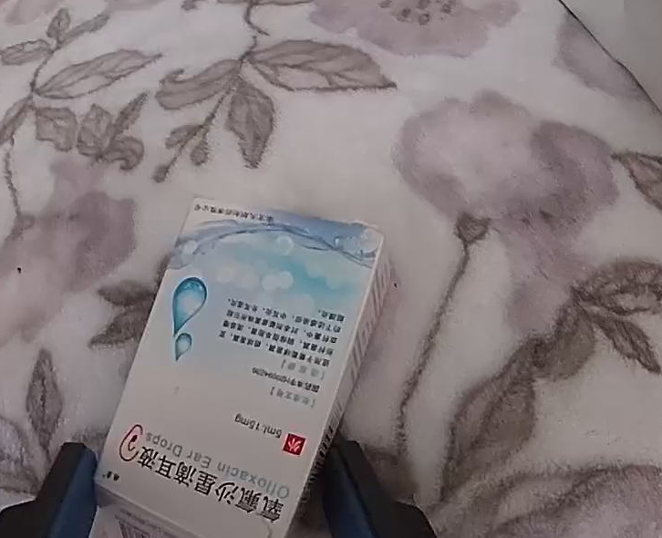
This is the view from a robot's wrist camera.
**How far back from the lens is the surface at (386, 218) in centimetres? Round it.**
About 15 centimeters.

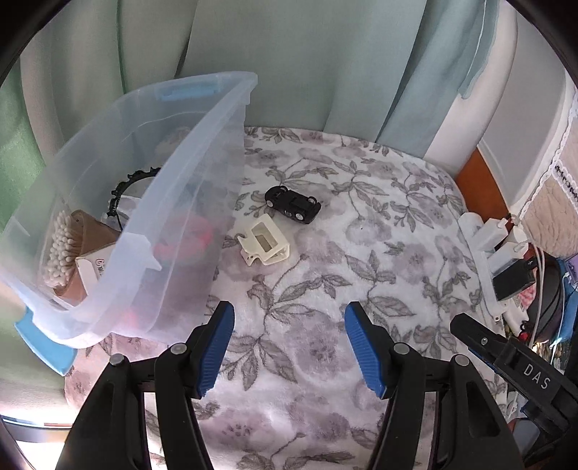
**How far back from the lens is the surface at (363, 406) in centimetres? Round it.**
About 17 centimeters.

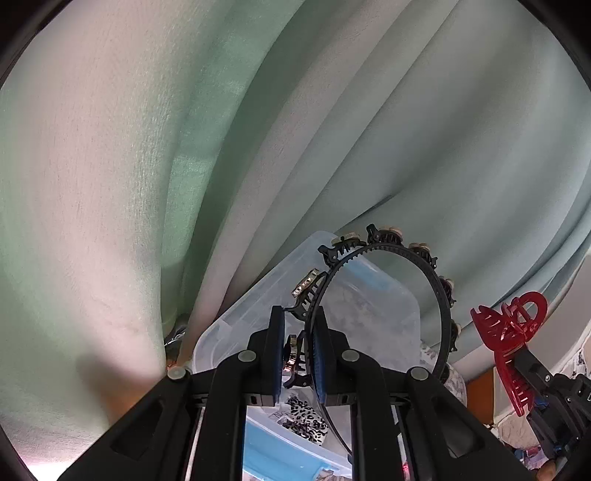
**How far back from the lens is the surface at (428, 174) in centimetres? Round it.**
About 31 centimeters.

